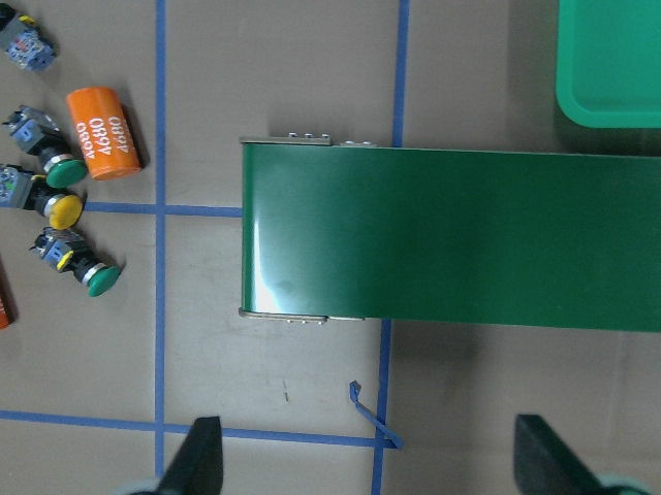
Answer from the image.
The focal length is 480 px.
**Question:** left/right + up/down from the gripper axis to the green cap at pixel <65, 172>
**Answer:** 271 mm left, 99 mm up

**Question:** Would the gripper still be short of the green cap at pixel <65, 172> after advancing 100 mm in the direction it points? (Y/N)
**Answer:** Y

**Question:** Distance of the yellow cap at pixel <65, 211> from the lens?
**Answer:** ~473 mm

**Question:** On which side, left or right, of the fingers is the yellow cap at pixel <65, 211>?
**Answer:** left

